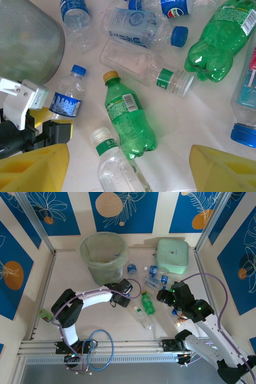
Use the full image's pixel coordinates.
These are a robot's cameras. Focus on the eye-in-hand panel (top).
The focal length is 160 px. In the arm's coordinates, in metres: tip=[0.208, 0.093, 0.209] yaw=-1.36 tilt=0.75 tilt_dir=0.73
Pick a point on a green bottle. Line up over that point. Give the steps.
Green bottle: at (128, 120)
Spot straight below the gripper: (177, 133)
Error right in the picture ≈ -0.067 m
Error up in the picture ≈ 0.021 m
Picture right, in the arm's axes = (cos(yaw), sin(yaw)) = (cos(-1.36), sin(-1.36)) = (0.209, -0.978)
Picture up, in the arm's axes = (-sin(yaw), cos(yaw)) = (0.978, 0.209)
Move = error right * picture right + error up * picture up = -0.067 * (0.209, -0.978) + 0.021 * (0.978, 0.209) = (0.007, 0.070) m
Goal = tip + move = (0.208, 0.093) + (0.007, 0.070) = (0.215, 0.163) m
Distance to move = sqrt(0.007^2 + 0.070^2) = 0.070 m
Already lined up (within 0.02 m)? 0.070 >= 0.02, so no
